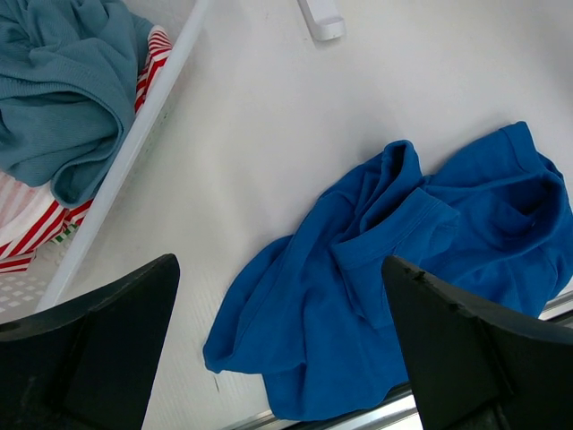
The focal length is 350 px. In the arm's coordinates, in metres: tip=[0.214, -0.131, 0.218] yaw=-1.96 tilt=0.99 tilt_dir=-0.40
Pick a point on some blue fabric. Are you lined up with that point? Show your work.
Blue fabric: at (303, 320)
Where the gripper would land if lowered vertically: (283, 261)
Offset right in the picture ≈ 0.019 m
Offset up in the picture ≈ -0.055 m
Picture right, in the arm's axes = (cos(yaw), sin(yaw)) = (cos(-1.96), sin(-1.96)) = (-0.379, -0.925)
Picture up, in the arm's axes = (-sin(yaw), cos(yaw)) = (0.925, -0.379)
Move = offset right * picture right + offset up * picture up = 0.019 * (-0.379, -0.925) + (-0.055) * (0.925, -0.379) = (-0.058, 0.003) m
New position = tip + move = (0.214, -0.131) + (-0.058, 0.003) = (0.156, -0.128) m
Length of the move = sqrt((-0.058)^2 + 0.003^2) = 0.058 m
Lined up (within 0.02 m)? 0.058 >= 0.02, so no
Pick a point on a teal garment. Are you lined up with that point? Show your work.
Teal garment: at (72, 54)
Where the gripper would land if lowered vertically: (283, 261)
Offset right in the picture ≈ -0.157 m
Offset up in the picture ≈ 0.151 m
Picture right, in the arm's axes = (cos(yaw), sin(yaw)) = (cos(-1.96), sin(-1.96)) = (-0.379, -0.925)
Picture up, in the arm's axes = (-sin(yaw), cos(yaw)) = (0.925, -0.379)
Move = offset right * picture right + offset up * picture up = -0.157 * (-0.379, -0.925) + 0.151 * (0.925, -0.379) = (0.199, 0.088) m
New position = tip + move = (0.214, -0.131) + (0.199, 0.088) = (0.413, -0.043) m
Length of the move = sqrt(0.199^2 + 0.088^2) = 0.218 m
Lined up (within 0.02 m)? 0.218 >= 0.02, so no
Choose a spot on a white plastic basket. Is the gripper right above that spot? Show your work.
White plastic basket: at (37, 288)
Where the gripper would land if lowered vertically: (283, 261)
Offset right in the picture ≈ -0.224 m
Offset up in the picture ≈ -0.026 m
Picture right, in the arm's axes = (cos(yaw), sin(yaw)) = (cos(-1.96), sin(-1.96)) = (-0.379, -0.925)
Picture up, in the arm's axes = (-sin(yaw), cos(yaw)) = (0.925, -0.379)
Move = offset right * picture right + offset up * picture up = -0.224 * (-0.379, -0.925) + (-0.026) * (0.925, -0.379) = (0.061, 0.217) m
New position = tip + move = (0.214, -0.131) + (0.061, 0.217) = (0.275, 0.086) m
Length of the move = sqrt(0.061^2 + 0.217^2) = 0.225 m
Lined up (within 0.02 m)? 0.225 >= 0.02, so no
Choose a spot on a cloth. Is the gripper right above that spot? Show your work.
Cloth: at (34, 219)
Where the gripper would land if lowered vertically: (283, 261)
Offset right in the picture ≈ -0.200 m
Offset up in the picture ≈ 0.032 m
Picture right, in the arm's axes = (cos(yaw), sin(yaw)) = (cos(-1.96), sin(-1.96)) = (-0.379, -0.925)
Picture up, in the arm's axes = (-sin(yaw), cos(yaw)) = (0.925, -0.379)
Move = offset right * picture right + offset up * picture up = -0.200 * (-0.379, -0.925) + 0.032 * (0.925, -0.379) = (0.105, 0.173) m
New position = tip + move = (0.214, -0.131) + (0.105, 0.173) = (0.319, 0.042) m
Length of the move = sqrt(0.105^2 + 0.173^2) = 0.202 m
Lined up (within 0.02 m)? 0.202 >= 0.02, so no
